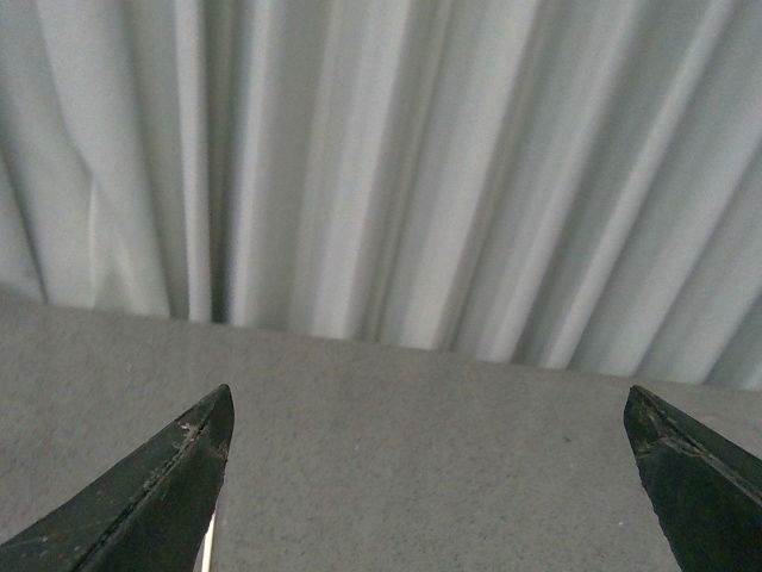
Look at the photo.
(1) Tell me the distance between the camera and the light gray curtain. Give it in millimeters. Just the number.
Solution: 604
